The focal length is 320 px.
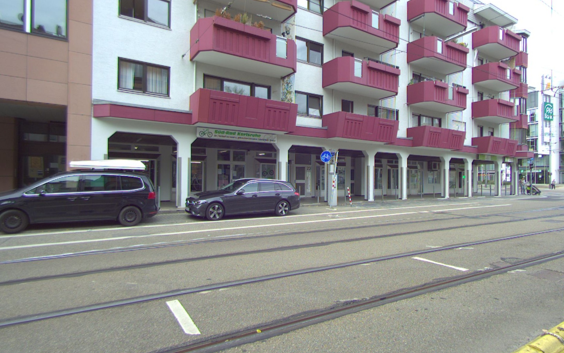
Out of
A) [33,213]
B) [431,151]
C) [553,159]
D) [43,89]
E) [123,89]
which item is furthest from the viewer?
[553,159]

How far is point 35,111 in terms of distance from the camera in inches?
518

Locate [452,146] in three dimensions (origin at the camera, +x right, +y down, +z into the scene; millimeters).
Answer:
(12133, -2072, 22511)

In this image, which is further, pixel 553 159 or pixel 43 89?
pixel 553 159

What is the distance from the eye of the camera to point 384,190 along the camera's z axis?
86.5ft

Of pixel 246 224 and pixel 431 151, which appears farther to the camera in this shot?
pixel 431 151

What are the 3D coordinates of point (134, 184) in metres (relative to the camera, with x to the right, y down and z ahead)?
(-4.81, 0.27, 10.60)

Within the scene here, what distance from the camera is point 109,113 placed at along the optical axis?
11.9 metres

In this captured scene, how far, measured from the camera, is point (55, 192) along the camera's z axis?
9.44 metres

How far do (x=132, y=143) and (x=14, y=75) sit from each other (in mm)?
5959

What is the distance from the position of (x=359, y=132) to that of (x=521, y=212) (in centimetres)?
814

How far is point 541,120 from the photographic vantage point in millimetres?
69771

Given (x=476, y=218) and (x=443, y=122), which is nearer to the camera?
(x=476, y=218)

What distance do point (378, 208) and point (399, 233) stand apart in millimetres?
6732

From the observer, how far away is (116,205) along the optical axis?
10211mm

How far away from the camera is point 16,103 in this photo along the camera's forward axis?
1163 cm

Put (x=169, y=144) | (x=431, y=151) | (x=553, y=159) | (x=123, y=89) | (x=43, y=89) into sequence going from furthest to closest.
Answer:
(x=553, y=159) > (x=431, y=151) > (x=169, y=144) > (x=123, y=89) > (x=43, y=89)

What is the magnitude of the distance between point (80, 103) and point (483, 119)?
95.5 feet

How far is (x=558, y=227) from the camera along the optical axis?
9262mm

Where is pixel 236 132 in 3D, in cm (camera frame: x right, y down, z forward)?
(-210, -196, 1502)

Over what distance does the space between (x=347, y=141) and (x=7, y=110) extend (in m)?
15.9

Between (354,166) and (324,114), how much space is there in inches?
351

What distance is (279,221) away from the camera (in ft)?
34.0
